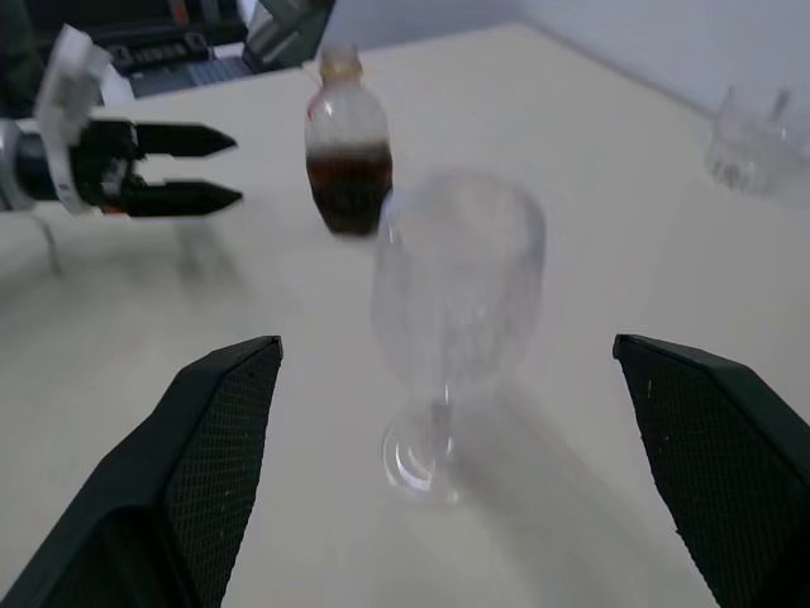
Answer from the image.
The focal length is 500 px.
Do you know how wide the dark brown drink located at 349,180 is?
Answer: 6.3 centimeters.
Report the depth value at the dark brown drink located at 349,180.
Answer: 39.0 centimeters.
